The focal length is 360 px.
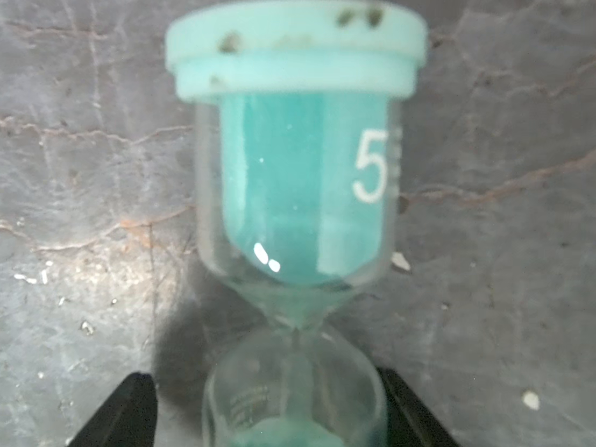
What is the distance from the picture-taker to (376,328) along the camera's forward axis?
100 mm

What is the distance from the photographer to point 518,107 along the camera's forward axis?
0.087 m

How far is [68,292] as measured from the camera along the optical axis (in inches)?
3.77

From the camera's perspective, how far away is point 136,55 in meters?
0.081

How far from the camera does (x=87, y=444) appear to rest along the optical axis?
0.220 feet

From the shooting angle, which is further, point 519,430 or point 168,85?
point 519,430

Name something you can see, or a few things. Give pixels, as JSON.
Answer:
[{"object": "teal hourglass", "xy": [293, 174]}]

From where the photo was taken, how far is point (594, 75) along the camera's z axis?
8.6 centimetres

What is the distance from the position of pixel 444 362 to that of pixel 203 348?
0.064 m

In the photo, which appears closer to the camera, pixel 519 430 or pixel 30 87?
pixel 30 87

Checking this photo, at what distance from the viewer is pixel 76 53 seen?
81 millimetres

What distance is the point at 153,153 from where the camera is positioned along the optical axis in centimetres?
8.7

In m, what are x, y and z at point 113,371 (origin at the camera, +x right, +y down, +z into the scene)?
(-0.053, 0.039, 0.102)

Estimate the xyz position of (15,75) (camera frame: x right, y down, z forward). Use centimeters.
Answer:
(-7.2, -3.5, 8.2)

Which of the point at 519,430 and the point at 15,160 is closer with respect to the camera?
the point at 15,160

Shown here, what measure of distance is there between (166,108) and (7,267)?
0.062 m

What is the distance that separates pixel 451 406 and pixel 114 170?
4.16 inches

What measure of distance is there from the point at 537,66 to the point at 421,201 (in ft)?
0.124
